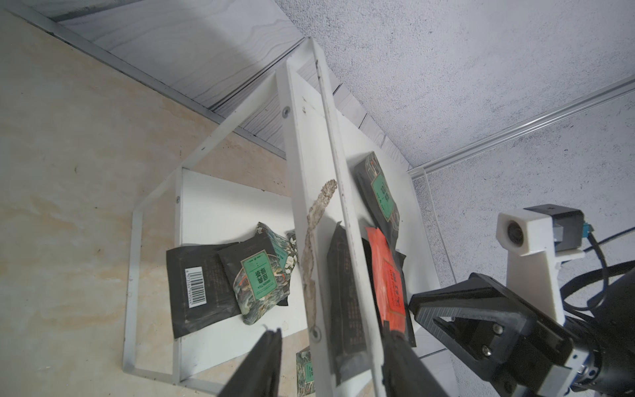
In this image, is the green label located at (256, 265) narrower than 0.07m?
yep
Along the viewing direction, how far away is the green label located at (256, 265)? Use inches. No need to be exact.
11in
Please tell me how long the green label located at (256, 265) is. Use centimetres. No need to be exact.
5cm
